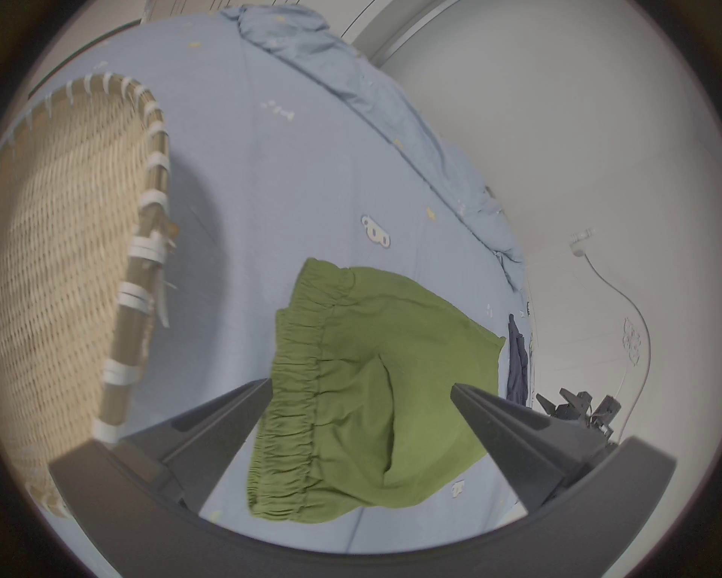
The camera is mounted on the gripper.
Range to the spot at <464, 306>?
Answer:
36.5cm
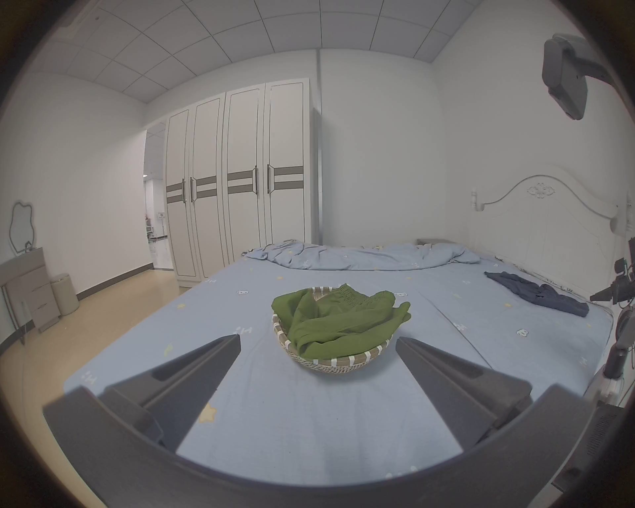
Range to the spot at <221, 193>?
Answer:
137.2cm
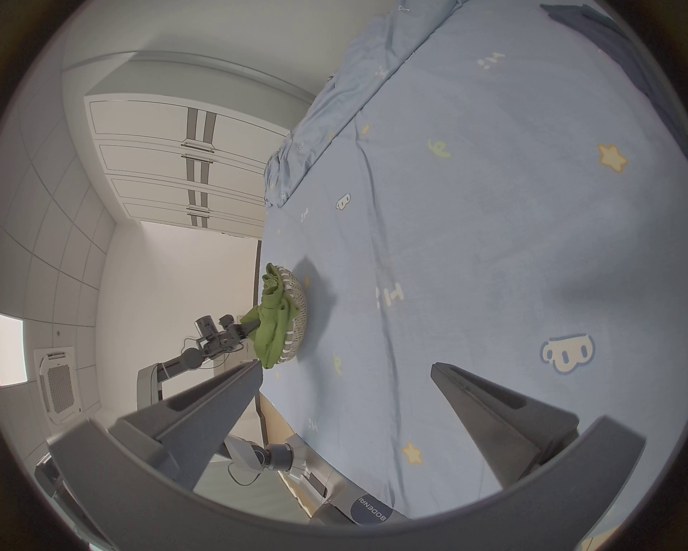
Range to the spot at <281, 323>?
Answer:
39.3cm
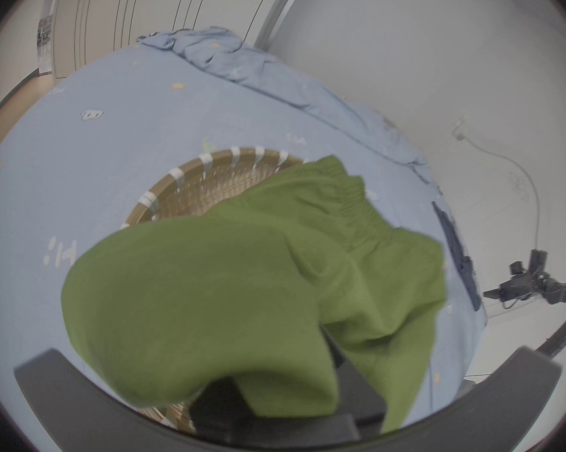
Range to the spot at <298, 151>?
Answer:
32.9cm
